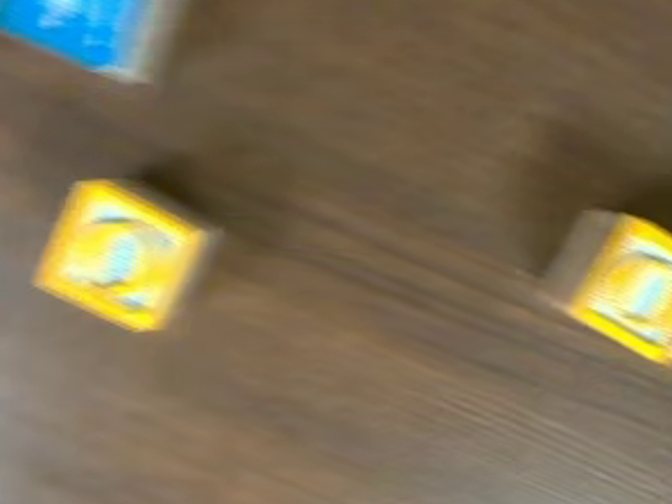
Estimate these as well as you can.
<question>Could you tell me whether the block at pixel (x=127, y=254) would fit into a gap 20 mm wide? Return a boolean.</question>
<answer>False</answer>
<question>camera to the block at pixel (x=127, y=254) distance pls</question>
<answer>Around 18.7 cm.</answer>
